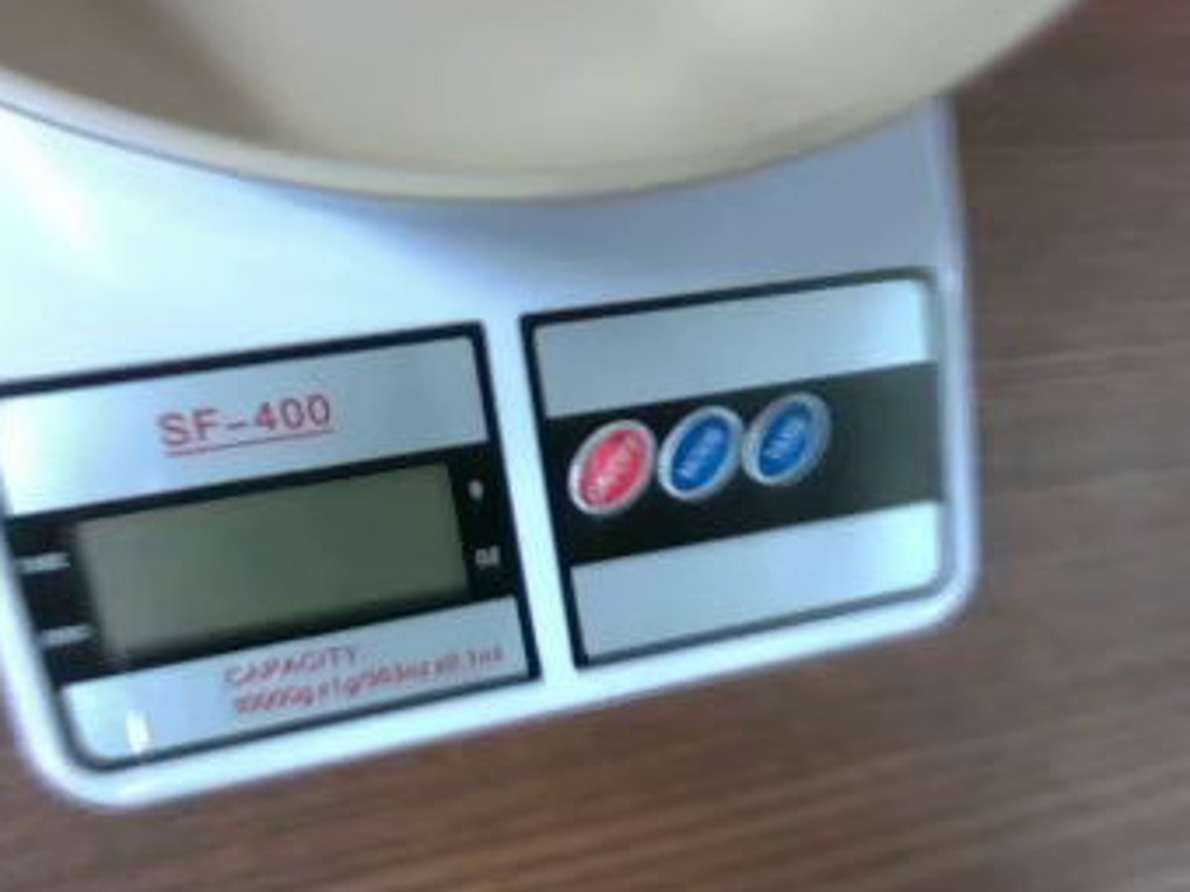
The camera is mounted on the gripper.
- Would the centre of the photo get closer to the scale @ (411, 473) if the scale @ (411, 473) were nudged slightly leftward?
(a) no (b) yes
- a
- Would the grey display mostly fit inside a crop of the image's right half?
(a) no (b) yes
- a
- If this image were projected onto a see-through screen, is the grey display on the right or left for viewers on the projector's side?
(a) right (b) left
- b
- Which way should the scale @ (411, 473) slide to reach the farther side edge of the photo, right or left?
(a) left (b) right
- b
